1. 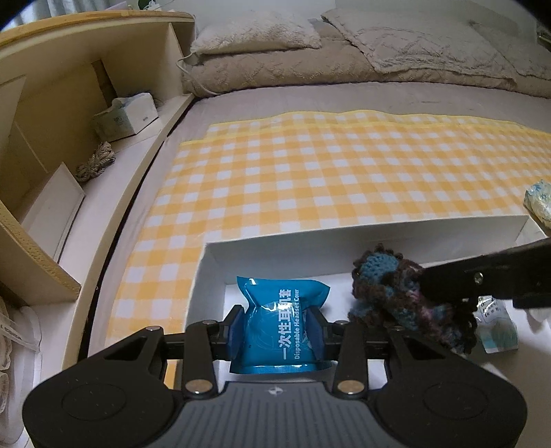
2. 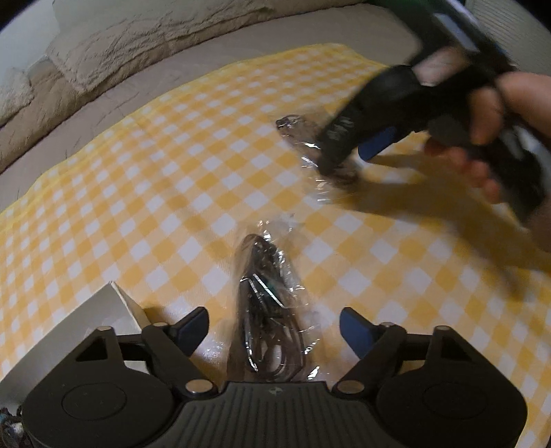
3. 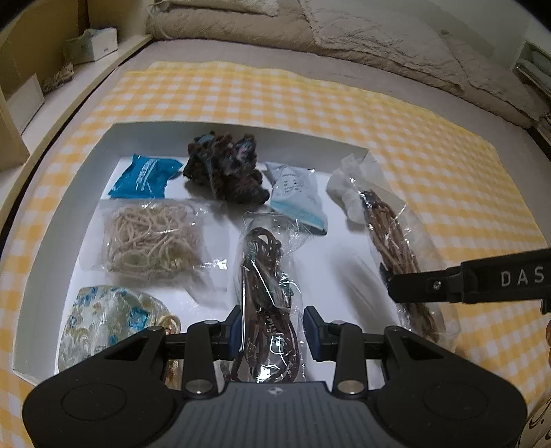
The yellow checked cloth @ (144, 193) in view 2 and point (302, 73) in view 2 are 32.5 centimeters apart.
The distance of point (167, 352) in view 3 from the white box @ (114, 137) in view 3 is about 25.7 centimeters.
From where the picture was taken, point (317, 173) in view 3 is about 30.1 centimeters away.
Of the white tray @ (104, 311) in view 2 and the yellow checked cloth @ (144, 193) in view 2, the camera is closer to the white tray.
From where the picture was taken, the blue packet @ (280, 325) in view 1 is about 14.0 centimeters away.
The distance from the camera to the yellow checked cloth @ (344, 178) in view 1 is 29.2 centimeters.
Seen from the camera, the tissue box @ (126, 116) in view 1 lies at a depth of 42.5 centimeters.
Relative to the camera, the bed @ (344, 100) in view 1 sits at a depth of 48.0 centimeters.
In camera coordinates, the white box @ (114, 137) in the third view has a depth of 22.7 centimeters.
